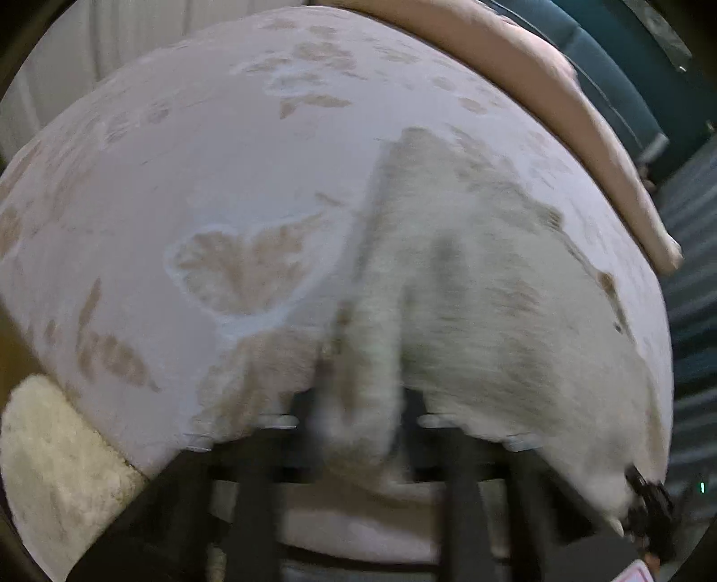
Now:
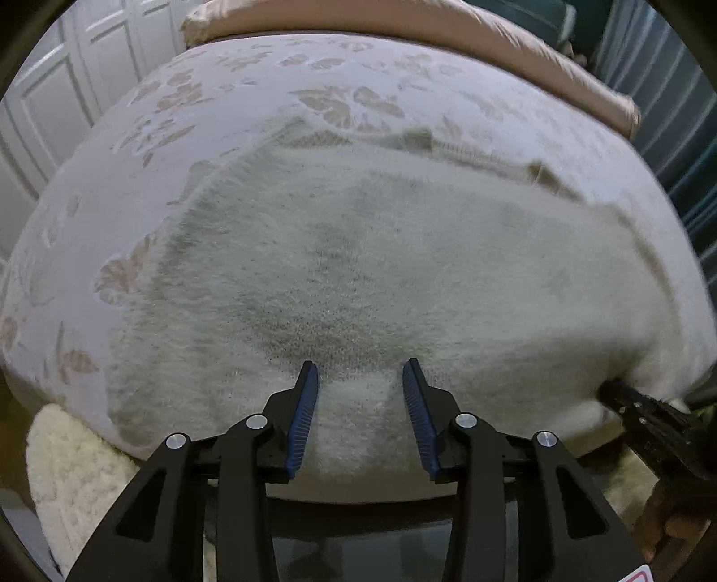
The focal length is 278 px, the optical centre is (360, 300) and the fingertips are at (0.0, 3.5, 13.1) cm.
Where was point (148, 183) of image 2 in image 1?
[287, 145]
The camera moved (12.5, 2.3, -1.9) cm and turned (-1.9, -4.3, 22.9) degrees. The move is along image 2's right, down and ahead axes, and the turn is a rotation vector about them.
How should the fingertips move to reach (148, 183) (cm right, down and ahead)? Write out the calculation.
Same point in image 1: (287, 145)
Lens distortion: too large to triangulate
Depth by eye ≈ 19.1 cm
Right of the camera ≈ -20.5 cm
Down from the camera ≈ -11.3 cm
Offset = (right, down, depth) − fingertips = (-20.5, -11.3, 19.1) − (0.0, 3.5, 13.1) = (-20.5, -14.8, 6.0) cm
Between the fingers? no
